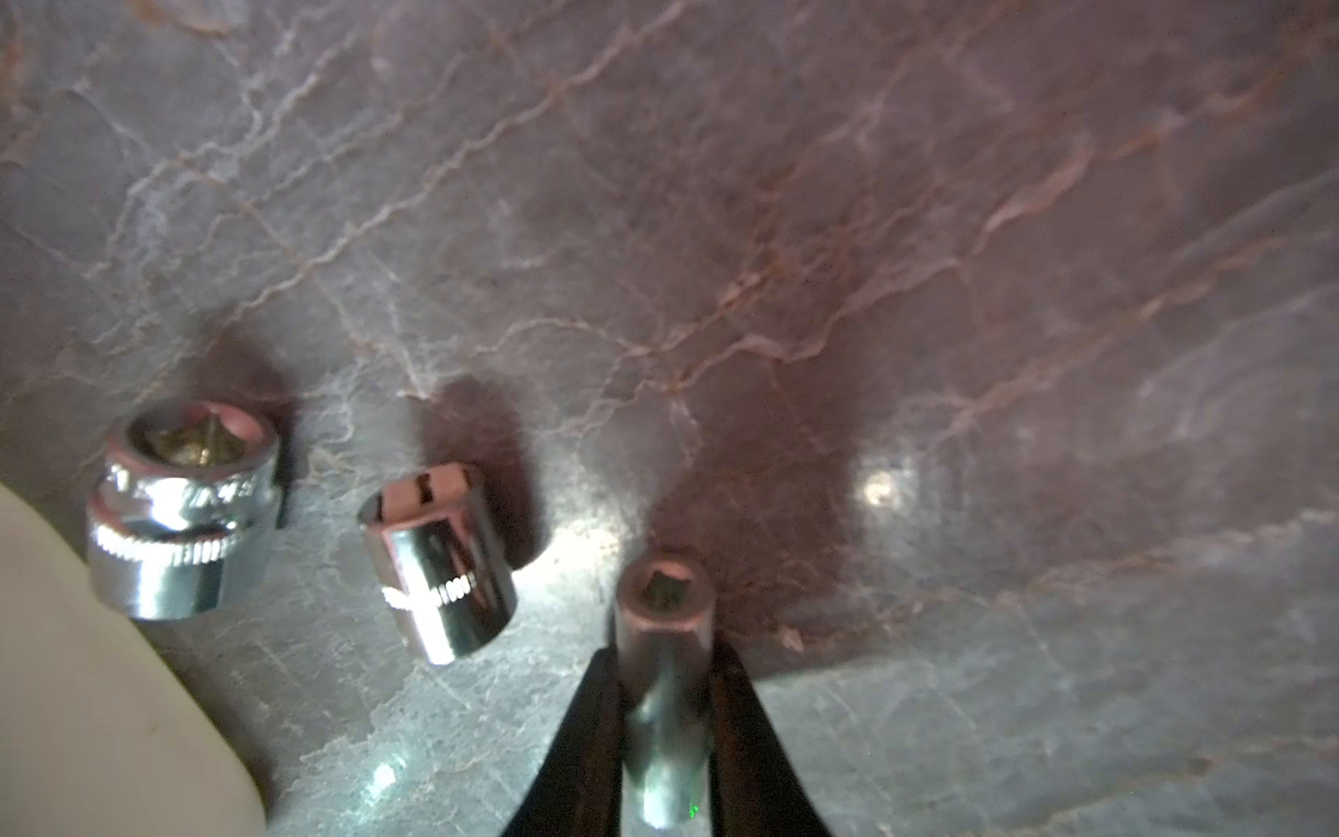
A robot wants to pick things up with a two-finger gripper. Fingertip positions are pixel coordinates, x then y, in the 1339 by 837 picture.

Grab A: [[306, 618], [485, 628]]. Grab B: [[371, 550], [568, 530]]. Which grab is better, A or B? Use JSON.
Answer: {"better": "B", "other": "finger_hits_object"}

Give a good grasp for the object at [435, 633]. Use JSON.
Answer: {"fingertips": [[415, 673], [536, 356]]}

